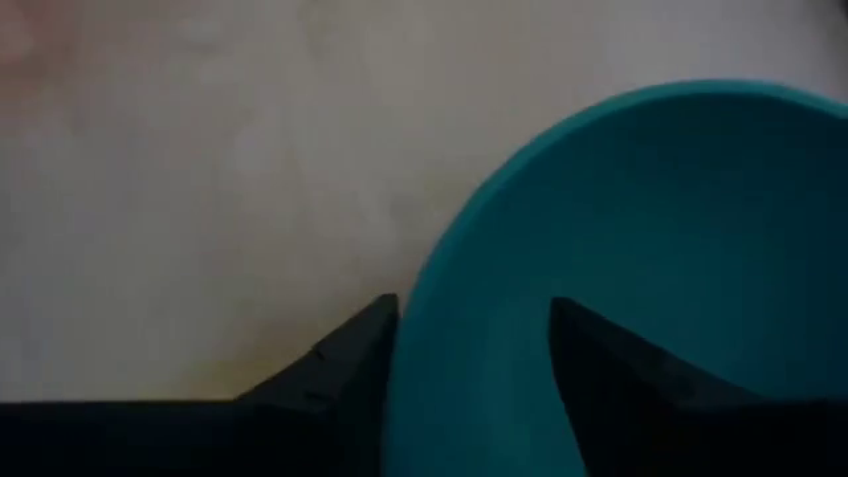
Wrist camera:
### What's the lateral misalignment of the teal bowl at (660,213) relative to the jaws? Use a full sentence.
The arm's lateral step to align the jaws with the teal bowl is 6.0 centimetres to the right.

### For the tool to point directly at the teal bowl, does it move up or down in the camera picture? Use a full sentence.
In the wrist camera image, pointing straight at the teal bowl requires the gripper to move up.

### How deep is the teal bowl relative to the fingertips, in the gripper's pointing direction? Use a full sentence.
The fingertips would draw even with the teal bowl after a forward move of 2.9 centimetres.

